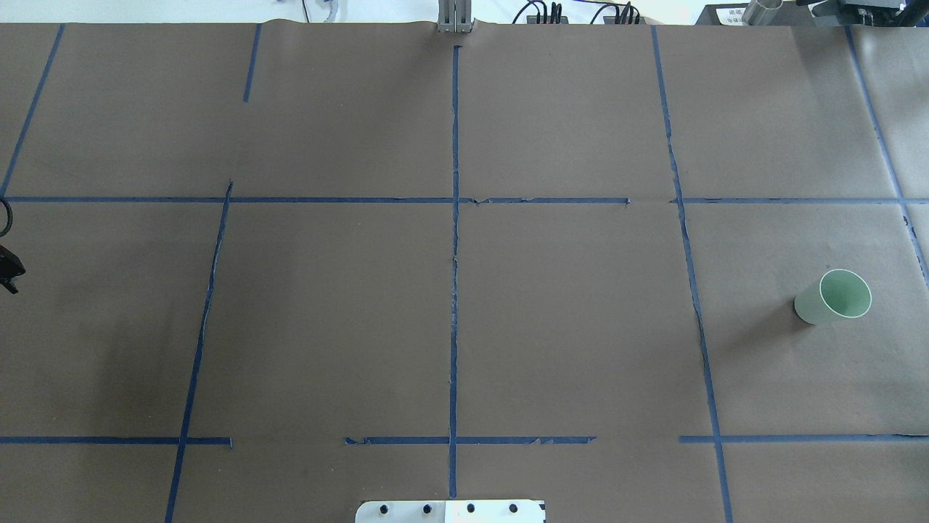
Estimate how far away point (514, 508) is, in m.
0.71
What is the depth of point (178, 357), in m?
0.79
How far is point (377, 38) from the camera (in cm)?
102.5
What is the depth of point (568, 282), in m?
0.85
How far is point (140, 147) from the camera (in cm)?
92.9
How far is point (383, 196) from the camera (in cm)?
89.9
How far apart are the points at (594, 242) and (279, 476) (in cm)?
61.7
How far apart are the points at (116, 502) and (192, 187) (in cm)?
50.8
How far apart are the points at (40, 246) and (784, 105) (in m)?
1.38
